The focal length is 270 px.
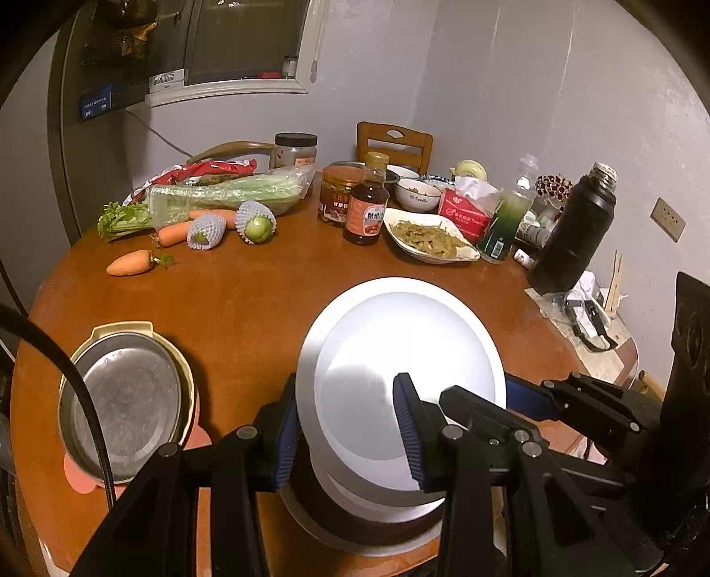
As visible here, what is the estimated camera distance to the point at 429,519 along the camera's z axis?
5.62 inches

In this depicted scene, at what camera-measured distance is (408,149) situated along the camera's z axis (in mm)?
1265

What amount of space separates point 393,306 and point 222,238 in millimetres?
366

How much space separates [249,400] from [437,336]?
0.175 meters

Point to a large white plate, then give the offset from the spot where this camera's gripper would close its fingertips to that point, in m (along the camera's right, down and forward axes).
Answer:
(400, 337), offset (0.028, -0.019, 0.027)

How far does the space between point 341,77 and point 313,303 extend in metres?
1.346

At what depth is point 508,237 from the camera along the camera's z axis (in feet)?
1.475

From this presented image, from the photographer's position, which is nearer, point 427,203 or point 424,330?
point 424,330

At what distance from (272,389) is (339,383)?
12.3 cm

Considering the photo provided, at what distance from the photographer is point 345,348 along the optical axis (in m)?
0.148

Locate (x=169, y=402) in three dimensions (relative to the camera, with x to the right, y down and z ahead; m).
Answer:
(-0.150, 0.076, 0.177)

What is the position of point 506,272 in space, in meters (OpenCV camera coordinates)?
(0.310, -0.076, 0.485)

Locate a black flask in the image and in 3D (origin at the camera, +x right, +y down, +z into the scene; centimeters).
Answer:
(577, 231), at (40.0, -14.0, 34.5)

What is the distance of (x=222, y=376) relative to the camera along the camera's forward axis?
238 mm

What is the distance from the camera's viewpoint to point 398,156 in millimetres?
1209

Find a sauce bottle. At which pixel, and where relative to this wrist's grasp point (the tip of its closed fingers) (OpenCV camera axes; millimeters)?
(366, 204), offset (22, -196, 265)

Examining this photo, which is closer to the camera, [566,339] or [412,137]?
[566,339]

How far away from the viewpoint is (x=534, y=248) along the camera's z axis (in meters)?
0.590

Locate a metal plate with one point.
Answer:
[124, 400]

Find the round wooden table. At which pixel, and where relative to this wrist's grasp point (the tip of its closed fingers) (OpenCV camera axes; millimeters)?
[249,302], offset (-125, -44, 184)

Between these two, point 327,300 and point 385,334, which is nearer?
point 385,334

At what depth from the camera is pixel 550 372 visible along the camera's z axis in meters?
0.313
